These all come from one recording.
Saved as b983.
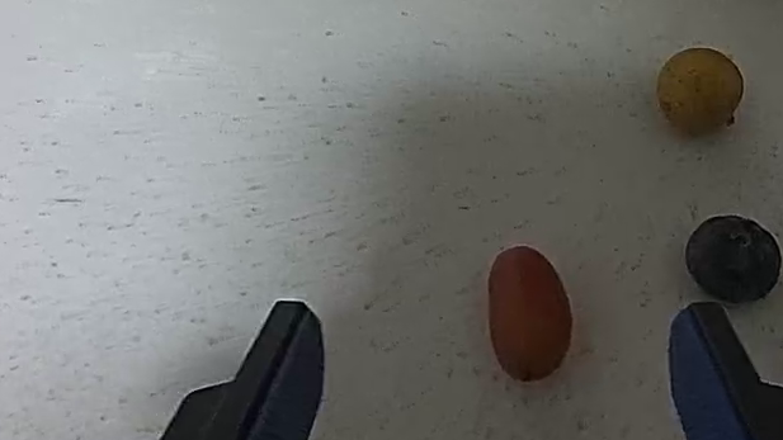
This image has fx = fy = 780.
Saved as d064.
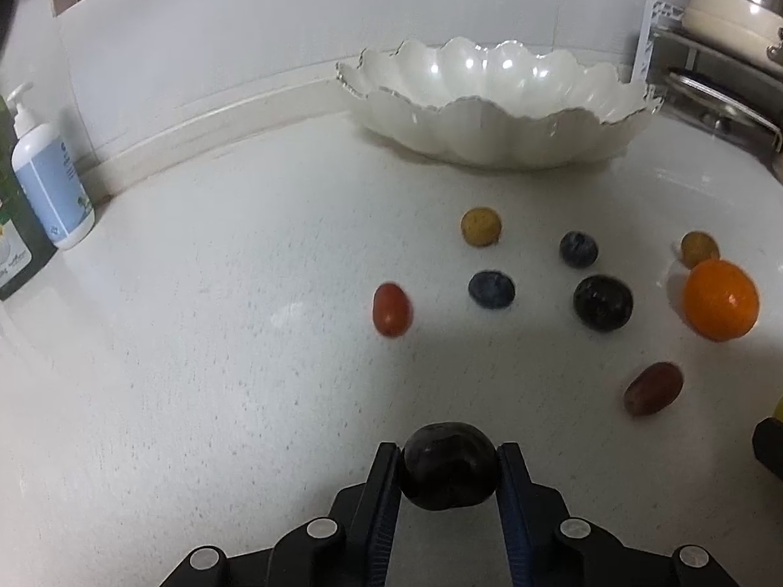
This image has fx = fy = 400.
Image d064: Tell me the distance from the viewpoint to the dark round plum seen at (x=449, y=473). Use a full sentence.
From the lens, the dark round plum seen at (x=449, y=473) is about 10.3 centimeters away.

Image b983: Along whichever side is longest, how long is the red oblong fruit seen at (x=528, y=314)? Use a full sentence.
The object referred to as the red oblong fruit seen at (x=528, y=314) is roughly 2.9 centimeters long.

